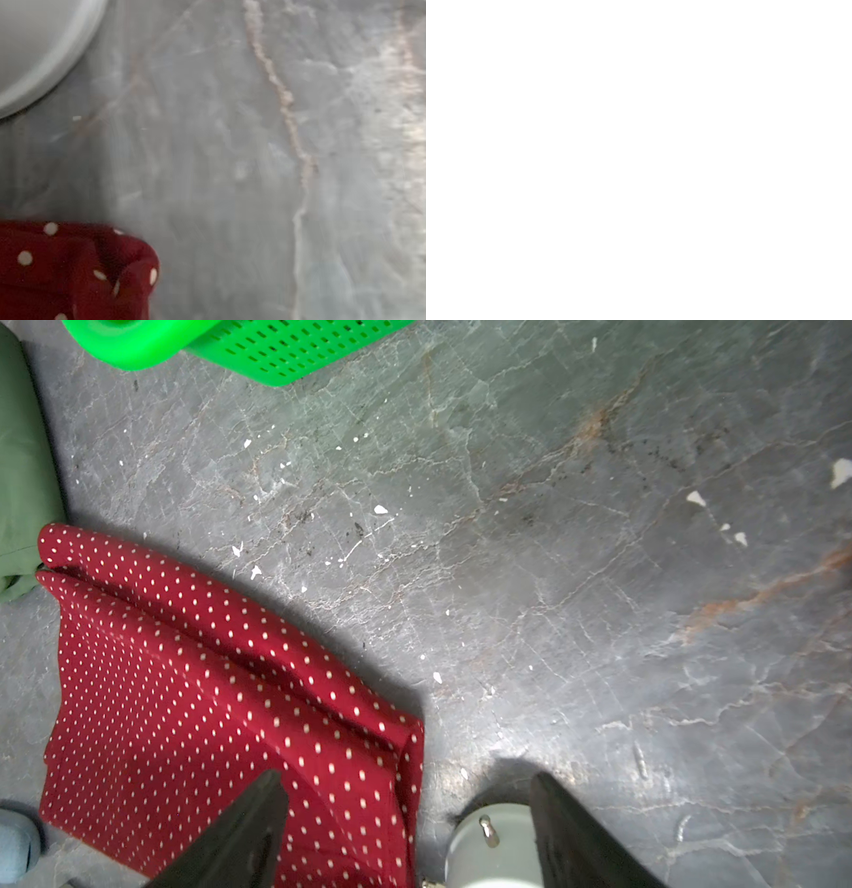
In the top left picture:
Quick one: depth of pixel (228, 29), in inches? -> 4.5in
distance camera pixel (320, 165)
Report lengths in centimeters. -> 11.3cm
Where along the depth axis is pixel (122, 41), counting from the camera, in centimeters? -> 11.4cm
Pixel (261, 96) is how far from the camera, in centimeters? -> 11.4cm
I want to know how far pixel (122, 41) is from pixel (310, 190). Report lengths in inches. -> 2.3in
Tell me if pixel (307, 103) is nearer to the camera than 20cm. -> yep
